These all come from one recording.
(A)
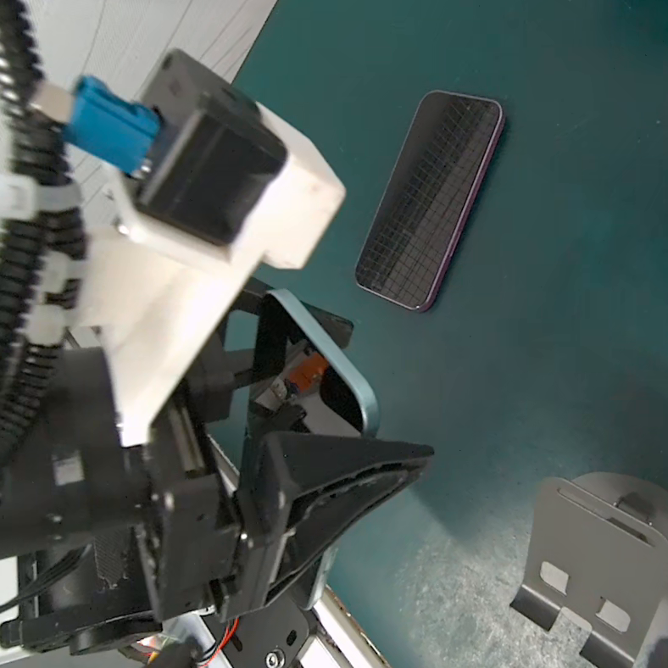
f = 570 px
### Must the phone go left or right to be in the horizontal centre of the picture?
left

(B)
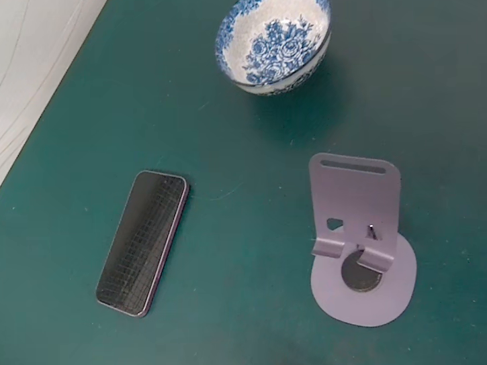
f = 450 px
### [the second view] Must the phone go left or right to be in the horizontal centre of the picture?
right

